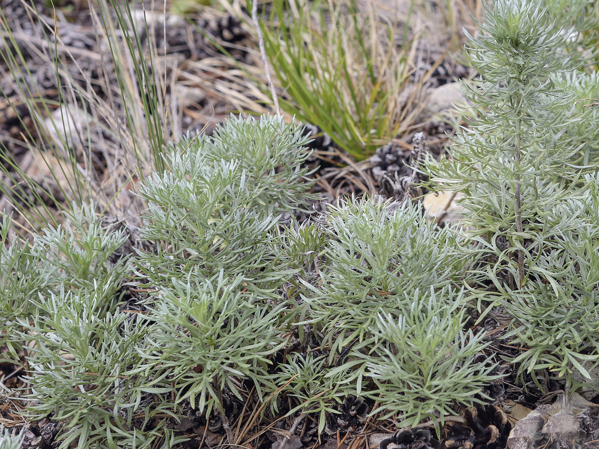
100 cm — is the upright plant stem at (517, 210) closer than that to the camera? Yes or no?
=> yes
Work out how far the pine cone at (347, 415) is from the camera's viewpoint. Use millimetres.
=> about 496 mm
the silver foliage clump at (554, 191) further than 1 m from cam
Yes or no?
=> no
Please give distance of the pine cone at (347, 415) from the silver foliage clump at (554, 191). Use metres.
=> about 0.206 m
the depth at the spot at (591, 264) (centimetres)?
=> about 45.8 cm
